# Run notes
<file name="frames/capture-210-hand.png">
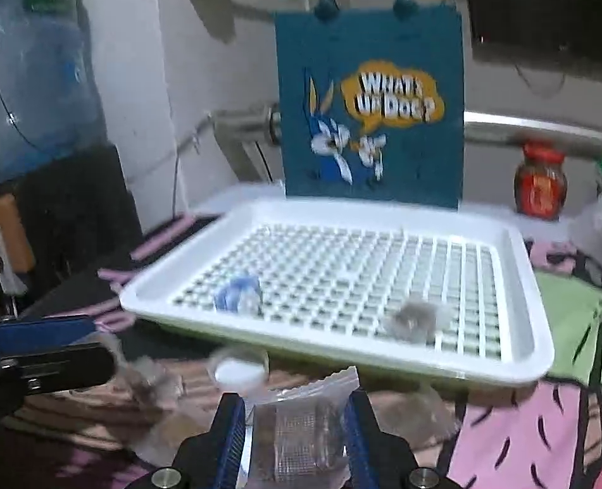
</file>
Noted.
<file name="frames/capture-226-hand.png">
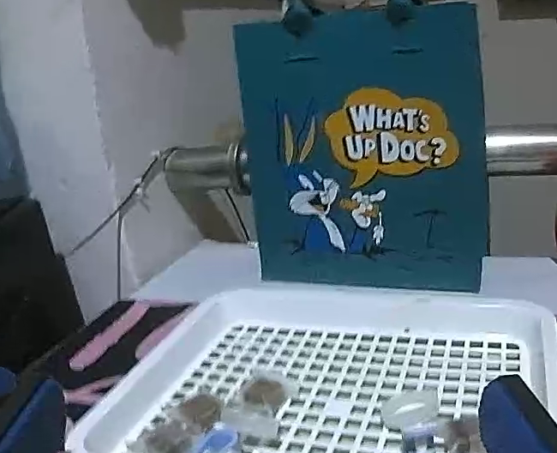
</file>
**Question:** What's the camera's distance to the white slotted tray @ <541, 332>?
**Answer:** 37.4 cm

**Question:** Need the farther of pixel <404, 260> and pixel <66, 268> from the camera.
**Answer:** pixel <66, 268>

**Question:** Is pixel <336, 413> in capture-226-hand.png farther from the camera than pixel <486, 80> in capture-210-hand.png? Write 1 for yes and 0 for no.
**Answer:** 0

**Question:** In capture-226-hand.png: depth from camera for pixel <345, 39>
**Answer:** 52.8 cm

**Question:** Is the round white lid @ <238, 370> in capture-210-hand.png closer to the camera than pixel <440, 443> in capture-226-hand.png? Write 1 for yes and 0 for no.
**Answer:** 1

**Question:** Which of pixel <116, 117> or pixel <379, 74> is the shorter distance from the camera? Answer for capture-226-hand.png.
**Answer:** pixel <379, 74>

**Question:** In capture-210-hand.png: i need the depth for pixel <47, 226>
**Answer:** 46.2 cm

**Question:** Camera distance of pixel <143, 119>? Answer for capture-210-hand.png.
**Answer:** 60.5 cm

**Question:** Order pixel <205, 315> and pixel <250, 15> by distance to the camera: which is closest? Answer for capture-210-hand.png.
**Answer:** pixel <205, 315>

